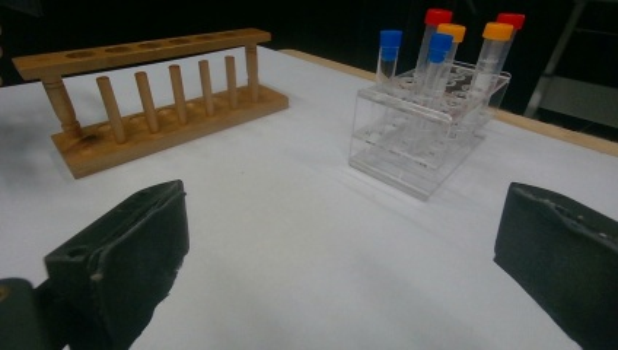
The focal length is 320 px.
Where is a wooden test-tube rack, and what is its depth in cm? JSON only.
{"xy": [96, 146], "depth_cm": 28.2}
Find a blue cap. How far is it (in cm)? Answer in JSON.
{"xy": [440, 43], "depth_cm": 23.7}
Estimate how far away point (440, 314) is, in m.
0.17
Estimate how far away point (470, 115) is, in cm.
28.6
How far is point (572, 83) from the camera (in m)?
1.38
